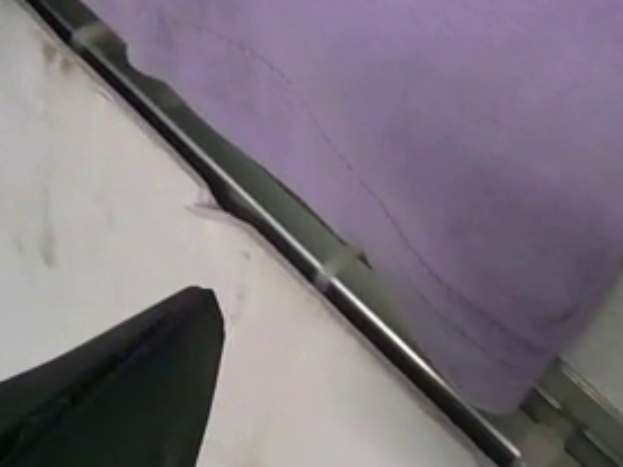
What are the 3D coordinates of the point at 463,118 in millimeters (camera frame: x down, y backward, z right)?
(-22, -165, 29)

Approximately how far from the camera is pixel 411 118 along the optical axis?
0.572 ft

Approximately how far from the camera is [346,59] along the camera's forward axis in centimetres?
18.1

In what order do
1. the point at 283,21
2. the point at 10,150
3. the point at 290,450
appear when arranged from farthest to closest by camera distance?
the point at 10,150
the point at 290,450
the point at 283,21

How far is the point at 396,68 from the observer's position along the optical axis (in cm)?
17.3

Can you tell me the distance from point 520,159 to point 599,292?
0.028 m

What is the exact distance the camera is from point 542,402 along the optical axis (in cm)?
17.9

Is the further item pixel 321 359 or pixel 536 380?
pixel 321 359

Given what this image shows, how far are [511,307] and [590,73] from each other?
0.045 metres

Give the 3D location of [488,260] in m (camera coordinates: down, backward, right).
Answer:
(0.005, -0.164, 0.033)

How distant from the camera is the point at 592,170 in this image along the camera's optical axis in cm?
14.9

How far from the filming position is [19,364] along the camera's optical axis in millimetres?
366

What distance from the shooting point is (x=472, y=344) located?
6.56 inches

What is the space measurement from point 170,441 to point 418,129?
7.8 cm

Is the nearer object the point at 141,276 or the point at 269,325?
the point at 269,325

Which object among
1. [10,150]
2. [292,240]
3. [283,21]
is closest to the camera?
[283,21]

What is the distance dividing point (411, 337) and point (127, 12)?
4.01 inches

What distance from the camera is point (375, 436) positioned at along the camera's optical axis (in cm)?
21.5

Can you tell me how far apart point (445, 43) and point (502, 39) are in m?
0.013

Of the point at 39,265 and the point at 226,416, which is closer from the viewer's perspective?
the point at 226,416

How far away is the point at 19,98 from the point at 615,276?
0.624 ft

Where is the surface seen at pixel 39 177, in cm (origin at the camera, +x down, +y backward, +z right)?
(-1.7, -28.7, -8.1)

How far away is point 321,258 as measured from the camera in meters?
0.210
